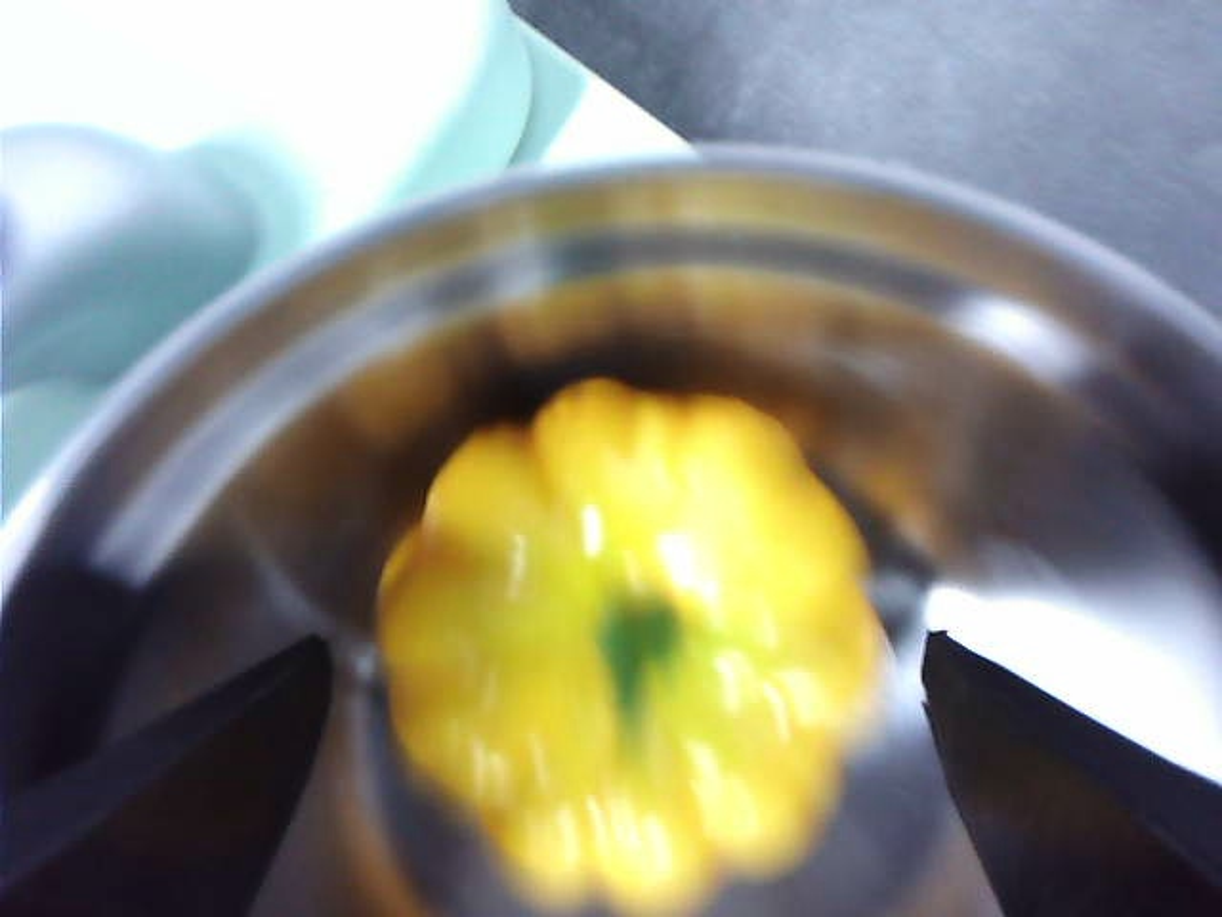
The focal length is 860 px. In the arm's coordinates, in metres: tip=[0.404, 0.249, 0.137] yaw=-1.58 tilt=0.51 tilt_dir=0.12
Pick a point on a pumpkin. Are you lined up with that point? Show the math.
Pumpkin: pixel (631, 746)
Going straight down, the gripper lands at: (632, 662)
Error right in the image ≈ 0.000 m
Error up in the image ≈ -0.010 m
Image right, in the arm's axes = (cos(yaw), sin(yaw)) = (cos(-1.58), sin(-1.58)) = (-0.009, -1.000)
Image up, in the arm's axes = (-sin(yaw), cos(yaw)) = (1.000, -0.009)
Move = error right × image right + error up × image up = 0.000 × (-0.009, -1.000) + (-0.010) × (1.000, -0.009) = (-0.010, 0.000) m
New position = tip + move = (0.404, 0.249) + (-0.010, 0.000) = (0.394, 0.249) m
Length of the move = √((-0.010)² + 0.000²) = 0.010 m
Lined up (within 0.02 m)? 0.010 < 0.02, so yes
